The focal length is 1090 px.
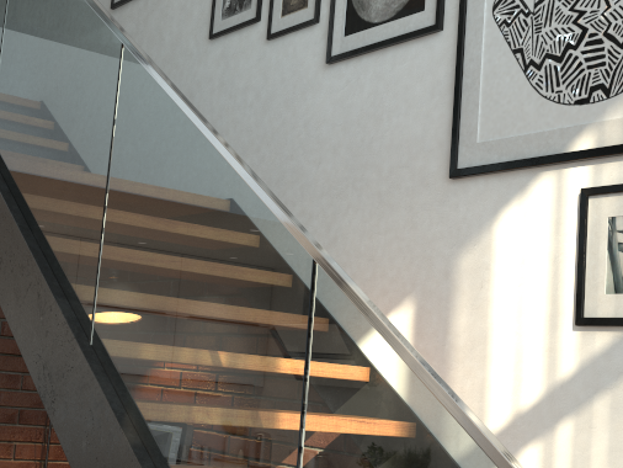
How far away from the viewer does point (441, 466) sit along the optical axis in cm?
203

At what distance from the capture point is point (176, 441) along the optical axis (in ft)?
9.03

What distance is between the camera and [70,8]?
3.70 m

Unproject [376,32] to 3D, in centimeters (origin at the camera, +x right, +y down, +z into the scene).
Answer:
(25, -77, 420)

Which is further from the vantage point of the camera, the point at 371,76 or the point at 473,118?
the point at 371,76

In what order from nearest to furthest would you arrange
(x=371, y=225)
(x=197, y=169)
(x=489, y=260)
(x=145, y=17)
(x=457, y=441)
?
(x=457, y=441) → (x=197, y=169) → (x=489, y=260) → (x=371, y=225) → (x=145, y=17)

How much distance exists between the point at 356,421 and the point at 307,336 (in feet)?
0.82

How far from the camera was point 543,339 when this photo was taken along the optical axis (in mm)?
3371

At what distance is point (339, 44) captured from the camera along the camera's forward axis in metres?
4.37

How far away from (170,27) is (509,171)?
2537 millimetres

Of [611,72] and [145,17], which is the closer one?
[611,72]

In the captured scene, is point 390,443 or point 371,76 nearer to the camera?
point 390,443

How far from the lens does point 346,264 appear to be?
4.16m

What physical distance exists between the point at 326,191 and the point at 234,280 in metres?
1.70

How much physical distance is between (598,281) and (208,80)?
8.19ft

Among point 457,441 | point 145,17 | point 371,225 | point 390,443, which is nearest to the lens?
point 457,441

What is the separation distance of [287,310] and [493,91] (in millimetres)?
1510

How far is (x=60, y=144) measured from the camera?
3.60 meters

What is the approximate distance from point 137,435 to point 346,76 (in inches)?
76.0

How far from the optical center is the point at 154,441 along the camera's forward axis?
112 inches

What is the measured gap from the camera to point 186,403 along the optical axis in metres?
2.74

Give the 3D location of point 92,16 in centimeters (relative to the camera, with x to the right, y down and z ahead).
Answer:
(-72, -72, 355)

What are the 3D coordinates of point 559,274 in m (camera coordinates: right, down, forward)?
(0.74, 0.12, 3.36)
